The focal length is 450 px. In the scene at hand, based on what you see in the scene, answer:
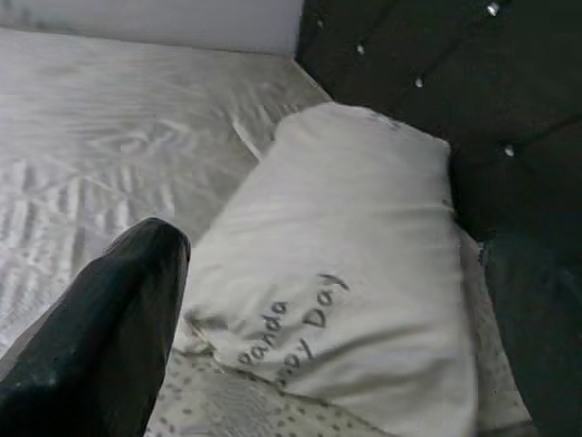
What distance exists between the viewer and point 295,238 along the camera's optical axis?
1.695ft

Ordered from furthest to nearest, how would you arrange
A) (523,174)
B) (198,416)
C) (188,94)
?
(188,94) > (523,174) > (198,416)

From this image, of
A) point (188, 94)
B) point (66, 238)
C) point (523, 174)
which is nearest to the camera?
point (66, 238)

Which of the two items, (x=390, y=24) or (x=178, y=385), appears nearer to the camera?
(x=178, y=385)

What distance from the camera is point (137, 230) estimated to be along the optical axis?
0.09m

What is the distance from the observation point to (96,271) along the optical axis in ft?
0.24

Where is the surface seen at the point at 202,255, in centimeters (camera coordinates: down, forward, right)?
(4.2, 52.6, -10.1)

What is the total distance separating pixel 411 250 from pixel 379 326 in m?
0.11

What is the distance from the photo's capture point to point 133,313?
70 millimetres

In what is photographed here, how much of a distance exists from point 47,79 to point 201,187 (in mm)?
525

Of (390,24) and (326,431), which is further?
(390,24)

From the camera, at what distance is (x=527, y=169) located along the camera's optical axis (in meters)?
0.72

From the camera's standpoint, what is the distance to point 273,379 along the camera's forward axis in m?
0.49

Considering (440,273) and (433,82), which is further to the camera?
(433,82)

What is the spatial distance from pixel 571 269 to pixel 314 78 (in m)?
1.37

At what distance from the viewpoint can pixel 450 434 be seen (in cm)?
45.1

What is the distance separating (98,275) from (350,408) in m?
0.47

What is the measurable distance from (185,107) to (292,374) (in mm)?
759

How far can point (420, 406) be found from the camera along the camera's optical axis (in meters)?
0.46

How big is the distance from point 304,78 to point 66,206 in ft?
2.86

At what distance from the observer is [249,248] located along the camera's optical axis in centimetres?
51.5

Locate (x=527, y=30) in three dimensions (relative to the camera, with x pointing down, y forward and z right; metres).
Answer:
(-0.296, 0.715, 0.374)

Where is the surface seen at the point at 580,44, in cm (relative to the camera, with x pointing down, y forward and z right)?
(-24.6, 63.9, 40.9)
